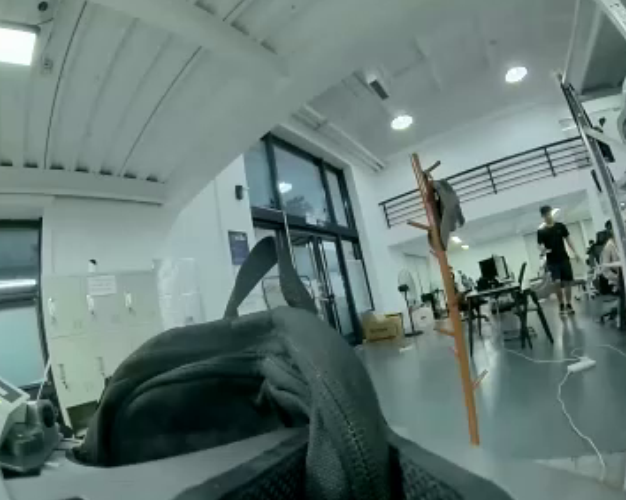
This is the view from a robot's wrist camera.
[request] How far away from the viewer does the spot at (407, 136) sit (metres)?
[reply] Approximately 6.76m.
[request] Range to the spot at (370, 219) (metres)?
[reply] 6.62m or so.
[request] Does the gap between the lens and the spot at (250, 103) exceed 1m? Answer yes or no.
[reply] Yes
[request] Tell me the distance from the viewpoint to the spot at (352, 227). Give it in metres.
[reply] 6.44m.
